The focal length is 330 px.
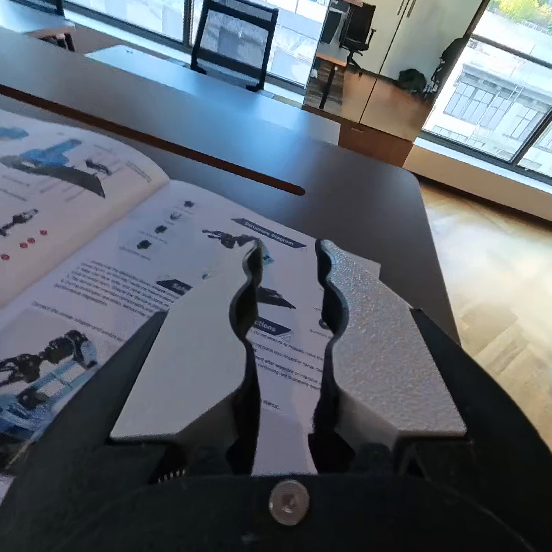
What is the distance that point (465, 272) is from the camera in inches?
88.97

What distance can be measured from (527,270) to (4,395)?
3170 millimetres

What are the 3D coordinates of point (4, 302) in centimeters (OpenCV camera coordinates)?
(-14.7, 1.4, 19.1)

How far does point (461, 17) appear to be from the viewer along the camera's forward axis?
2053 millimetres

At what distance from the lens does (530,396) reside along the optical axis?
5.317 feet

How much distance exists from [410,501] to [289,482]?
1.9cm

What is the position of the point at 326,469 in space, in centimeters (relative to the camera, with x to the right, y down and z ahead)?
(2.7, 9.9, 16.9)

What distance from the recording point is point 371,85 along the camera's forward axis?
2429 millimetres

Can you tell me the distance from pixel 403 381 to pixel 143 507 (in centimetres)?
5.3

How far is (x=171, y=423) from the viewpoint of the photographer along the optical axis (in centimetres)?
6.7

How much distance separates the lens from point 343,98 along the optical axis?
252.7 cm

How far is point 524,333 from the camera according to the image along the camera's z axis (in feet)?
6.411

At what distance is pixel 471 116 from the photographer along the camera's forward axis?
2991 mm

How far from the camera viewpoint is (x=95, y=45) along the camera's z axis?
236.3 cm

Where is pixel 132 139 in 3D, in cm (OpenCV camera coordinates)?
(-14.6, -14.3, 35.2)
